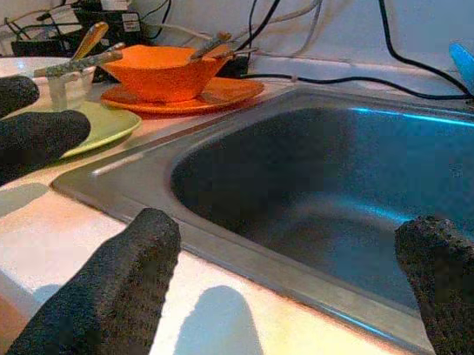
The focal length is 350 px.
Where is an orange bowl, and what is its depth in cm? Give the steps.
Pixel: (158, 74)
Edges: (107, 71), (212, 76)
Span in pixels = sqrt((212 - 107)**2 + (76 - 71)**2) = 105 px
Physical span ~ 12.7 cm
Depth = focal length * physical span / span in pixels = 350 * 12.7 / 105 = 42.3 cm
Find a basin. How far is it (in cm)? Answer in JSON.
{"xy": [290, 191], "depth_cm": 50.3}
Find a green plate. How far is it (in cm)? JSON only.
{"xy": [110, 124], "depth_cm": 35.0}
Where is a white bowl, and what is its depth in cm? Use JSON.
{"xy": [63, 92], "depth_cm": 30.3}
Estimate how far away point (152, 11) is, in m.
0.735
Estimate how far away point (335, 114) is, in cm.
48.1
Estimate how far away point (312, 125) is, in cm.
48.3
